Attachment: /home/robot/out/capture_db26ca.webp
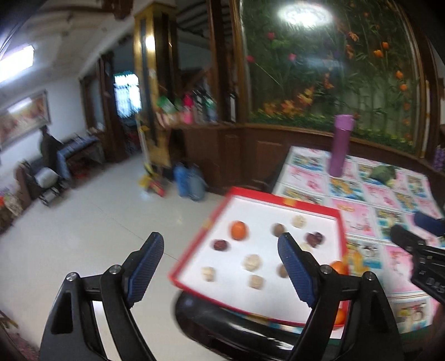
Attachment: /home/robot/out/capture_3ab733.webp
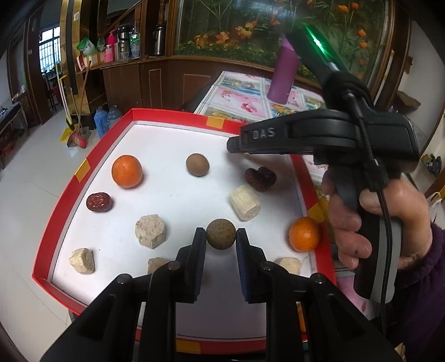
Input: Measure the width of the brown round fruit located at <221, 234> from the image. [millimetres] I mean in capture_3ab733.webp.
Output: 21mm.
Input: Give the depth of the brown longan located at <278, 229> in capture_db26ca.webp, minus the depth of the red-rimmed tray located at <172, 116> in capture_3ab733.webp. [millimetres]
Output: 60mm.
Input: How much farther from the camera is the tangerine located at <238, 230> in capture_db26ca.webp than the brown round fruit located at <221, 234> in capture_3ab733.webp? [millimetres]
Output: 170mm.
